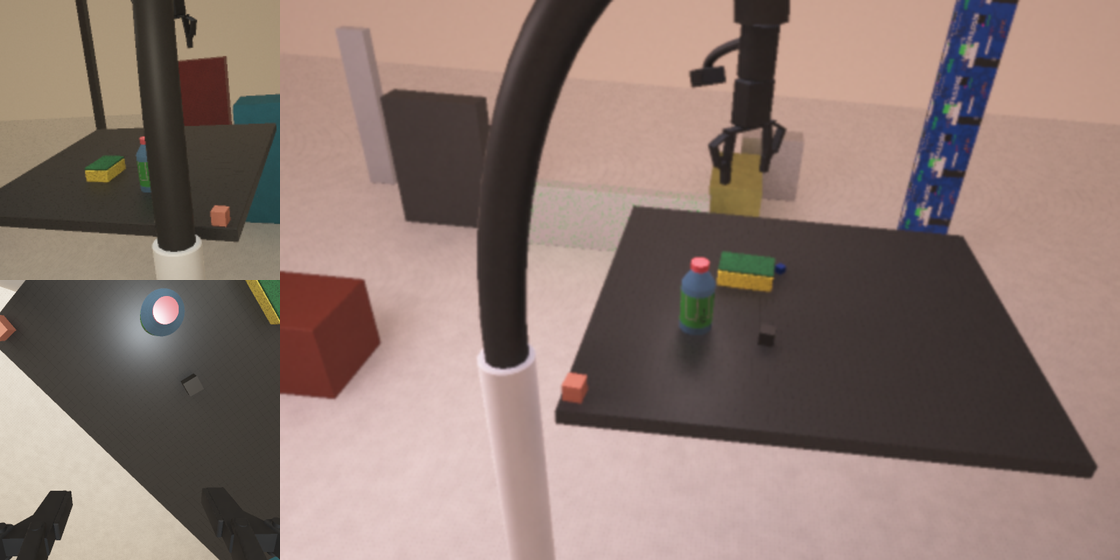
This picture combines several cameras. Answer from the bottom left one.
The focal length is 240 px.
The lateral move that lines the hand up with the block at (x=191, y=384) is 10.6 cm right.
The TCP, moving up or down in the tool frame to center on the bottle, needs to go 11.3 cm up.
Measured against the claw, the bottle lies right.
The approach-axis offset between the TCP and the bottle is 19.5 cm.
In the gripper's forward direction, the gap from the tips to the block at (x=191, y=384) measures 30.4 cm.
